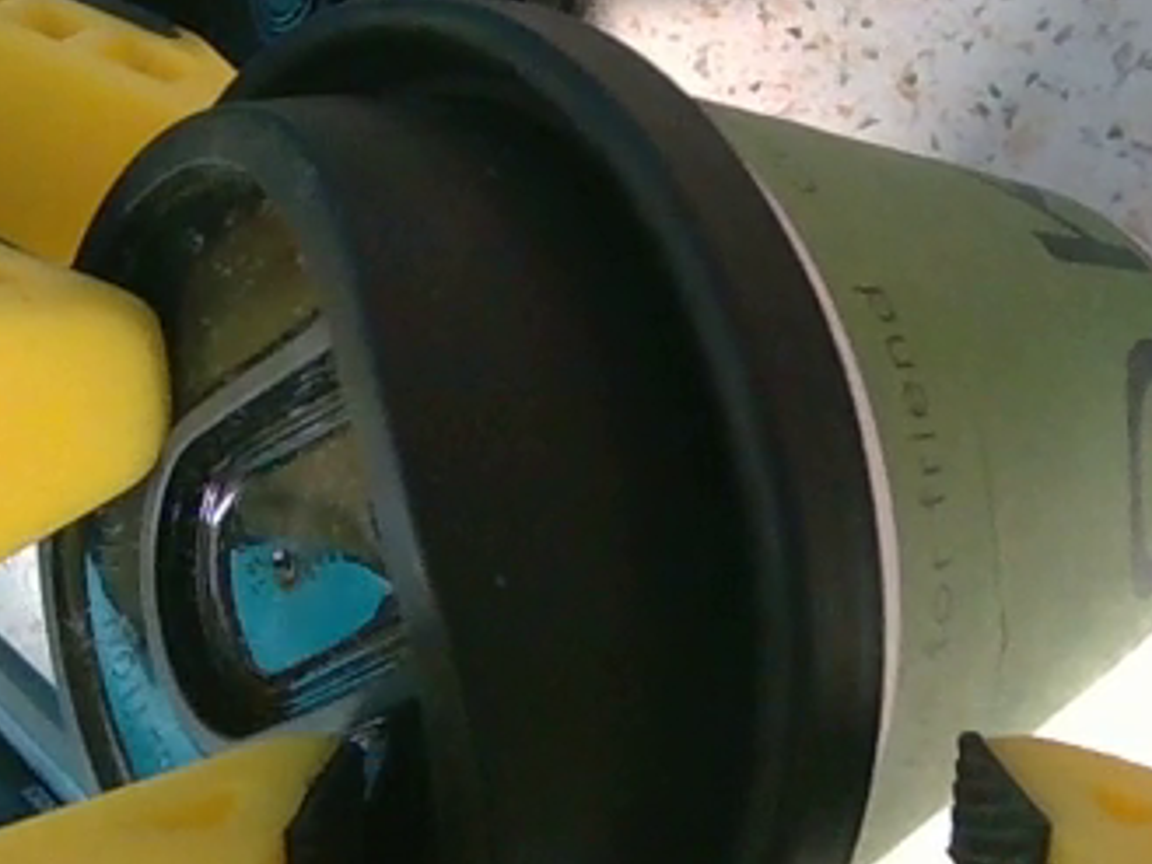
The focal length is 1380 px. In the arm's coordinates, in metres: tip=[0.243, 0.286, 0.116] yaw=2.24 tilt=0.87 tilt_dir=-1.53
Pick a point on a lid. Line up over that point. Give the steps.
Lid: at (568, 599)
Spot straight below the gripper: (662, 806)
Offset right in the picture ≈ 0.004 m
Offset up in the picture ≈ 0.016 m
Picture right, in the arm's axes = (cos(yaw), sin(yaw)) = (cos(2.24), sin(2.24)) = (-0.620, 0.784)
Picture up, in the arm's axes = (-sin(yaw), cos(yaw)) = (-0.784, -0.620)
Move = offset right × picture right + offset up × picture up = 0.004 × (-0.620, 0.784) + 0.016 × (-0.784, -0.620) = (-0.015, -0.007) m
Target = tip + move = (0.243, 0.286) + (-0.015, -0.007) = (0.228, 0.279) m
Distance to move = √((-0.015)² + (-0.007)²) = 0.017 m
Lined up already (within 0.02 m)? 0.017 < 0.02, so yes
